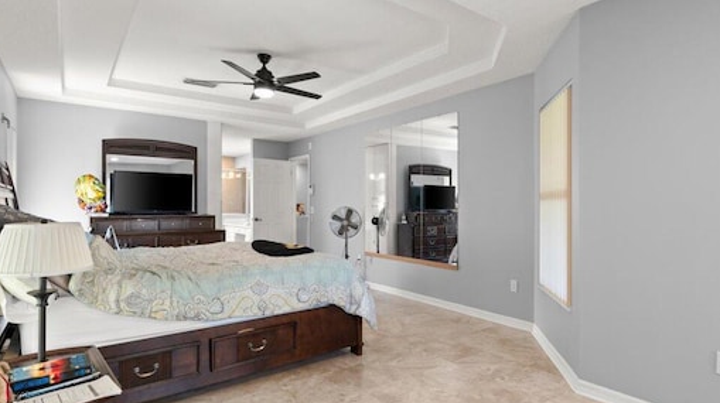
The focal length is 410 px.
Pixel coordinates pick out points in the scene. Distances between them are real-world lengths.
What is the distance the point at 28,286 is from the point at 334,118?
15.0ft

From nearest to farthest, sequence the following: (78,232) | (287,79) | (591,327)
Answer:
(78,232), (591,327), (287,79)

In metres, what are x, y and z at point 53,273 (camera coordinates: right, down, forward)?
(-1.15, 0.27, 1.64)

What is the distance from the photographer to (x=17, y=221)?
2222mm

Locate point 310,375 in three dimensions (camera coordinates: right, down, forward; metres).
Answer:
(-0.34, 1.24, 2.93)

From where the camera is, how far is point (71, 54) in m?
3.95

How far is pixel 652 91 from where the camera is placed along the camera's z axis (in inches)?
89.4

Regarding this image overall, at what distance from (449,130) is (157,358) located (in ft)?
12.0

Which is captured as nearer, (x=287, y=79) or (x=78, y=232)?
(x=78, y=232)

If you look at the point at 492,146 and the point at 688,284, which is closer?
the point at 688,284

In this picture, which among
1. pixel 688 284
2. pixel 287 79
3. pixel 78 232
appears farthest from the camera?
pixel 287 79

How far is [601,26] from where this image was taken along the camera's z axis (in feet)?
8.23

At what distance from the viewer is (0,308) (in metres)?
2.13

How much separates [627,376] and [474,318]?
6.70 ft

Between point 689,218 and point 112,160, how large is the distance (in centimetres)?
611

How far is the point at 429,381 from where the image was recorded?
9.16 ft

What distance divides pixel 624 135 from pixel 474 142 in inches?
83.6

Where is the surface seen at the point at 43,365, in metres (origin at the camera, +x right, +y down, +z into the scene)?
(-1.24, 0.65, 1.70)

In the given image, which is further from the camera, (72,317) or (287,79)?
(287,79)

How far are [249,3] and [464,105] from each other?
252 cm

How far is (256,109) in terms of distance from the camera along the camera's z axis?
6.14 metres

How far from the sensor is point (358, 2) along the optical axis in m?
3.00

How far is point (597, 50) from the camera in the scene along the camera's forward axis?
253 cm
